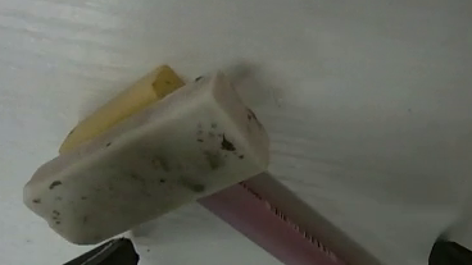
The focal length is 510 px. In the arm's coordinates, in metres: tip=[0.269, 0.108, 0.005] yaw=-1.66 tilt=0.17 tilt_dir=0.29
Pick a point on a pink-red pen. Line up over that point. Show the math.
Pink-red pen: at (322, 259)
Going straight down, the gripper lands at: (279, 248)
Gap right in the image ~ 0.013 m
Gap up in the image ~ 0.001 m
Image right, in the arm's axes = (cos(yaw), sin(yaw)) = (cos(-1.66), sin(-1.66)) = (-0.089, -0.996)
Image up, in the arm's axes = (-sin(yaw), cos(yaw)) = (0.996, -0.089)
Move = gap right * image right + gap up * image up = 0.013 * (-0.089, -0.996) + 0.001 * (0.996, -0.089) = (0.000, -0.013) m
Goal = tip + move = (0.269, 0.108) + (0.000, -0.013) = (0.269, 0.095) m
Length of the move = sqrt(0.000**2 + (-0.013)**2) = 0.013 m
Lined up to begin with (within 0.02 m)? 0.013 < 0.02, so yes
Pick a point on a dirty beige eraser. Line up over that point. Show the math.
Dirty beige eraser: at (149, 159)
Going straight down, the gripper lands at: (279, 248)
Gap right in the image ~ -0.022 m
Gap up in the image ~ 0.049 m
Image right, in the arm's axes = (cos(yaw), sin(yaw)) = (cos(-1.66), sin(-1.66)) = (-0.089, -0.996)
Image up, in the arm's axes = (-sin(yaw), cos(yaw)) = (0.996, -0.089)
Move = gap right * image right + gap up * image up = -0.022 * (-0.089, -0.996) + 0.049 * (0.996, -0.089) = (0.051, 0.018) m
Goal = tip + move = (0.269, 0.108) + (0.051, 0.018) = (0.320, 0.126) m
Length of the move = sqrt(0.051**2 + 0.018**2) = 0.054 m
Lined up to begin with (within 0.02 m)? 0.054 >= 0.02, so no
